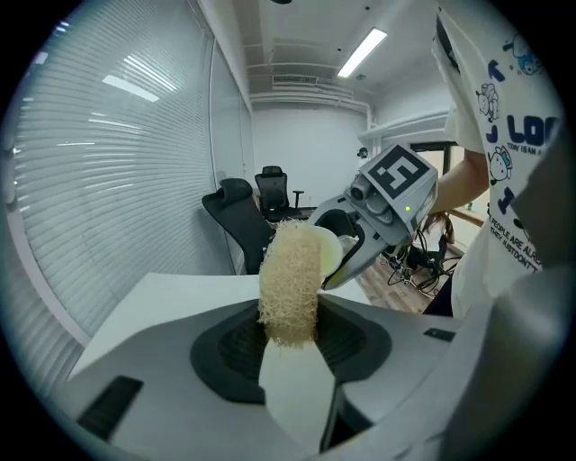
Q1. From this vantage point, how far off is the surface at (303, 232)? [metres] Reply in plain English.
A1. The surface at (303, 232) is at a depth of 0.108 m.

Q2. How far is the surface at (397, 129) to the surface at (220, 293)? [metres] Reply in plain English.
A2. As the crow flies, the surface at (397, 129) to the surface at (220, 293) is 3.328 m.

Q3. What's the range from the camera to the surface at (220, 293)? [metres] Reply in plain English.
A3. The camera depth at the surface at (220, 293) is 0.272 m.

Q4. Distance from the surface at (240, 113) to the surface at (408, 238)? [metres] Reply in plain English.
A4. As the crow flies, the surface at (408, 238) to the surface at (240, 113) is 2.445 m.

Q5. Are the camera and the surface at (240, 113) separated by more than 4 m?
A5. no

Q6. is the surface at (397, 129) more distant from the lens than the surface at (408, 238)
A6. yes

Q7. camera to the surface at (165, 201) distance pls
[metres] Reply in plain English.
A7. The camera sees the surface at (165, 201) at a depth of 0.475 m.

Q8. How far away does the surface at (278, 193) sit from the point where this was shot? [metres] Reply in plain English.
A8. Measured from the camera, the surface at (278, 193) is 2.085 m away.

